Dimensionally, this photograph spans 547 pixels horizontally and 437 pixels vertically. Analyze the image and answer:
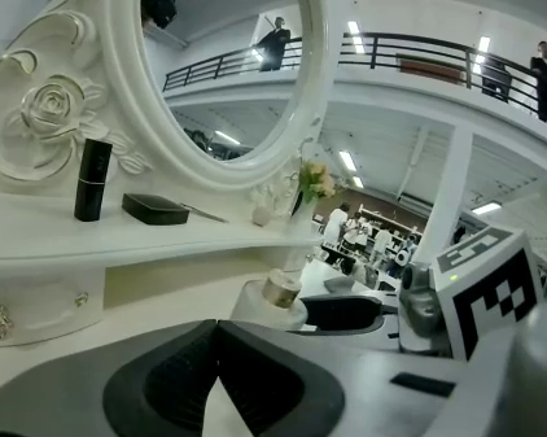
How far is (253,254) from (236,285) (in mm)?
168

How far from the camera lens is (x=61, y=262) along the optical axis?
0.075 meters

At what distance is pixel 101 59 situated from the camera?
118mm

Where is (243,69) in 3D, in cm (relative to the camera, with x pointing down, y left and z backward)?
(-276.3, 41.0, -314.1)

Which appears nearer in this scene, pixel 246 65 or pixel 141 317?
pixel 141 317

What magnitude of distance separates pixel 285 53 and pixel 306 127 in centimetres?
343.3

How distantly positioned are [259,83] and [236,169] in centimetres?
337.6

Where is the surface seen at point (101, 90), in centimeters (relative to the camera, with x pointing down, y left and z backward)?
(-14.3, 17.0, -13.4)

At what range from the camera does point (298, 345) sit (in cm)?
8.0

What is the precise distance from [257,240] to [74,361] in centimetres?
26.5

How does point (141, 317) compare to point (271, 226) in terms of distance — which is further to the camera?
point (271, 226)

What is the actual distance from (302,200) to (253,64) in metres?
3.656

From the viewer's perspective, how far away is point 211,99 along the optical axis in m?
3.380

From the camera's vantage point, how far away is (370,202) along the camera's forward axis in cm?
610.4

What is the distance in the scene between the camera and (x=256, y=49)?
3.003m

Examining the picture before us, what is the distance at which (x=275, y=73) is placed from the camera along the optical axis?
9.270ft

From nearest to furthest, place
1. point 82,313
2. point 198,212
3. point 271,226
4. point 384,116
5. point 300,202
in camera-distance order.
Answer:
point 82,313
point 198,212
point 271,226
point 300,202
point 384,116

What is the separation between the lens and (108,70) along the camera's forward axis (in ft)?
0.419

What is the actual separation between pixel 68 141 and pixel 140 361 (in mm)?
215

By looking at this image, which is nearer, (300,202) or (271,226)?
(271,226)

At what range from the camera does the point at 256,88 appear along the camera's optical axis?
3.042m

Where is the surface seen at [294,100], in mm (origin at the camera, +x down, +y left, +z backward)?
(-315, -70, -500)

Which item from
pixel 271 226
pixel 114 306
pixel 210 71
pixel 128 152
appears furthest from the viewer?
pixel 210 71
